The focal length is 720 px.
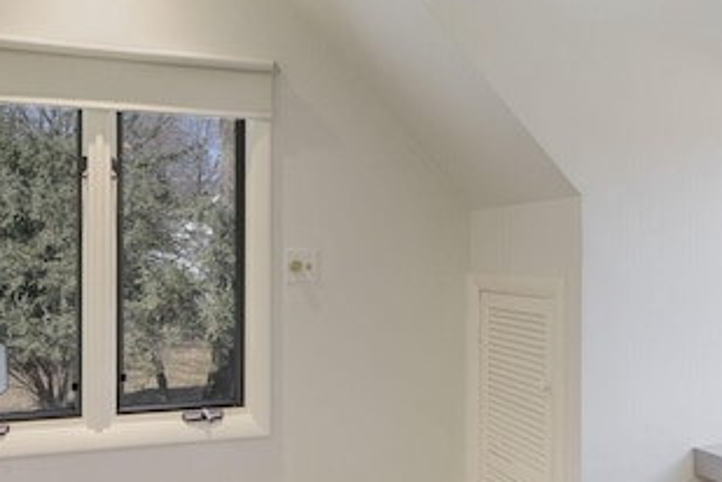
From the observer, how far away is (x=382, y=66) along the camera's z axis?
2518 mm

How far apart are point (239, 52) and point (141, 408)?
1.30 meters

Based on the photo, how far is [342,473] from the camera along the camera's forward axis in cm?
266

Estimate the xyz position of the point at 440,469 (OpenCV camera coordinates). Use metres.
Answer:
(0.32, 0.90, 2.79)

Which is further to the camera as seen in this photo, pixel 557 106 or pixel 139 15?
pixel 139 15

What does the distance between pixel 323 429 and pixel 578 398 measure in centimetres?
98

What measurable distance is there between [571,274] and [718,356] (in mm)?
588

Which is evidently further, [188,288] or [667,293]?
[188,288]

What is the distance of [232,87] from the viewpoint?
102 inches

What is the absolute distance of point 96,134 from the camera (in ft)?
8.21

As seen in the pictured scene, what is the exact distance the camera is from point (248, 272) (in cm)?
261

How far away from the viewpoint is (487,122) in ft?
7.35

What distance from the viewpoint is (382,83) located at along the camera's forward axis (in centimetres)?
263

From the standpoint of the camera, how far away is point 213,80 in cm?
258

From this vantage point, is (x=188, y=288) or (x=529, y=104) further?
(x=188, y=288)

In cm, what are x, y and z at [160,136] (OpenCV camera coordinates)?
(-70, -36, 261)

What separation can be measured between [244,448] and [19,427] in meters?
0.74

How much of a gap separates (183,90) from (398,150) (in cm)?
80

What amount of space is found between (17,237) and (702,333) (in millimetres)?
2261

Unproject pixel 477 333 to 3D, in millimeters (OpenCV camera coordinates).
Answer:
(455, 361, 2760)

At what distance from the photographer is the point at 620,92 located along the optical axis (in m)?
2.19
